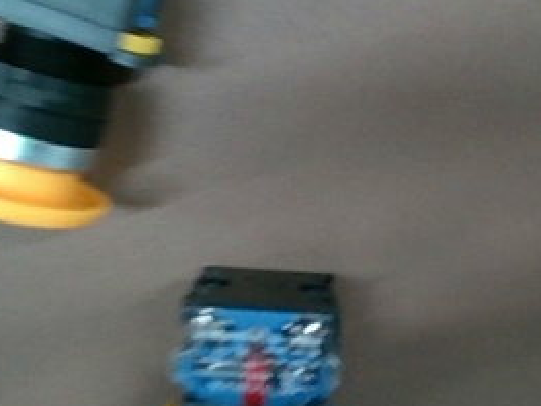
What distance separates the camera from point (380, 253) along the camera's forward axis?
19.4cm

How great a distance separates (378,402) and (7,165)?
0.106 meters

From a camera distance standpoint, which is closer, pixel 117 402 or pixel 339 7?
pixel 339 7

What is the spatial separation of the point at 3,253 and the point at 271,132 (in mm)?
72

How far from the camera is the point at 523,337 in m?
0.196

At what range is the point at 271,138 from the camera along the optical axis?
0.625 ft

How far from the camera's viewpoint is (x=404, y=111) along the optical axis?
18.6cm

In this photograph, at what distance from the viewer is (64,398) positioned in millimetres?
210

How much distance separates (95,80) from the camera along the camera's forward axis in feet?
0.562

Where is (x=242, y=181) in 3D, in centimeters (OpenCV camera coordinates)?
(-0.6, -0.5, 19.4)

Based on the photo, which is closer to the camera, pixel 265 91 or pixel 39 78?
pixel 39 78

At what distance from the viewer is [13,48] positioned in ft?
0.546

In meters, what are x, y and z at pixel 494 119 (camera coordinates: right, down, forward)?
(0.054, -0.020, 0.184)

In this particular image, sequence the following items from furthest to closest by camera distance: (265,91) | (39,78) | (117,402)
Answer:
1. (117,402)
2. (265,91)
3. (39,78)

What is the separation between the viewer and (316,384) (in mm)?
176

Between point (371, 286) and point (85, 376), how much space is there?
76 millimetres

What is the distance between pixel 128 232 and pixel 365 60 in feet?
0.234

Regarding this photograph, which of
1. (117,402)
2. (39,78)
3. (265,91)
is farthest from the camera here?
(117,402)

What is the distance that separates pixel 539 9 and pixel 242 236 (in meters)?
0.089

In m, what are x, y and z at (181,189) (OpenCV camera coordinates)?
(-0.021, -0.003, 0.196)

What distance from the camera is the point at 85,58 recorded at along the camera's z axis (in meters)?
0.168
